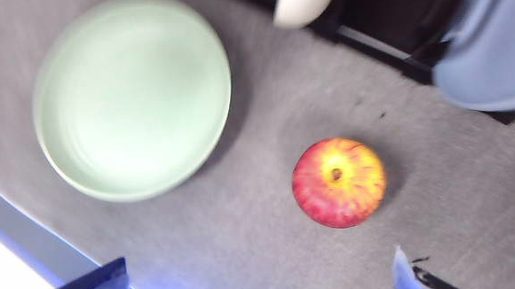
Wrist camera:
### Which vertical rule-of-thirds line is the green plate at column 131, row 104 nearer to: right or left?
left

### Before grasping, the arm should get the green plate at column 131, row 104 into the image centre. Should the camera yaw right or left?
left

### To centre the apple in the next shot, should the wrist yaw left or right?
right

